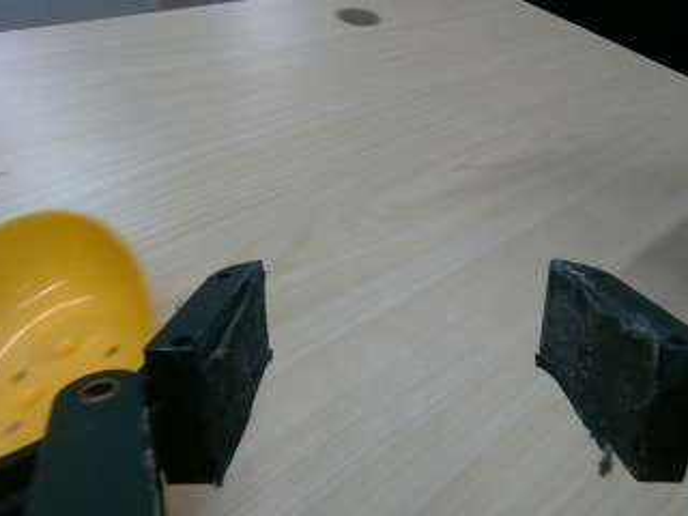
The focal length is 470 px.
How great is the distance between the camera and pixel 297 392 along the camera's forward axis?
20.8cm

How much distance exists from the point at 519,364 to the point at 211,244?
175 millimetres

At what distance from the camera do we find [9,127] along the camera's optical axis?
0.32 m

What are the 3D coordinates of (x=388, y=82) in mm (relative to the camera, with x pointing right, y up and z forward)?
(40, 158, 419)

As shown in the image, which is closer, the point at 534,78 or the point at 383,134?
the point at 383,134

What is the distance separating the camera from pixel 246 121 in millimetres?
352

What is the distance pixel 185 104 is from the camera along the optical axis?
36.1 centimetres

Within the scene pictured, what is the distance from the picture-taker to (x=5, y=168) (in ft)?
0.96

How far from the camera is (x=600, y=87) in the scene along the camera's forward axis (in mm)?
464

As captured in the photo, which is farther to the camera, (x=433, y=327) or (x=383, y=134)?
(x=383, y=134)

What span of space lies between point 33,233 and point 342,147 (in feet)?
0.68

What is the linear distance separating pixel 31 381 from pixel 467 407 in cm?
17.7

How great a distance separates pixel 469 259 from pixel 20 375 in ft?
0.73

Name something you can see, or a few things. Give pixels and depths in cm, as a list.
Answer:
- yellow dish (24, 332): 18.9 cm

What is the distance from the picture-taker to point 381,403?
0.21 metres

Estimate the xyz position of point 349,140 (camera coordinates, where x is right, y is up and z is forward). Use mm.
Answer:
(4, 87, 347)

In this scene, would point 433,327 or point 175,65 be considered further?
point 175,65

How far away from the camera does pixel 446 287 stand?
25.8 centimetres
